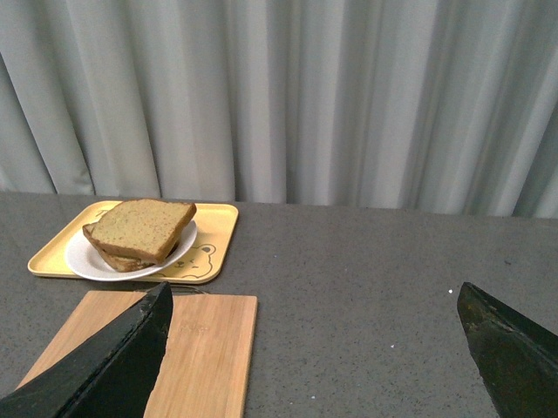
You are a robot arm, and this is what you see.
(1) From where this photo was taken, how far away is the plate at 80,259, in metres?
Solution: 0.520
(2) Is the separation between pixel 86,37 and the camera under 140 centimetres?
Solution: Yes
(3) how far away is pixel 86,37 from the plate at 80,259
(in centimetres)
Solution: 36.3
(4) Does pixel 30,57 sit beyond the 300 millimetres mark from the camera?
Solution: Yes
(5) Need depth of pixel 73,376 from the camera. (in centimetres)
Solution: 6.4
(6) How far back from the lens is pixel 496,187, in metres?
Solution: 0.688
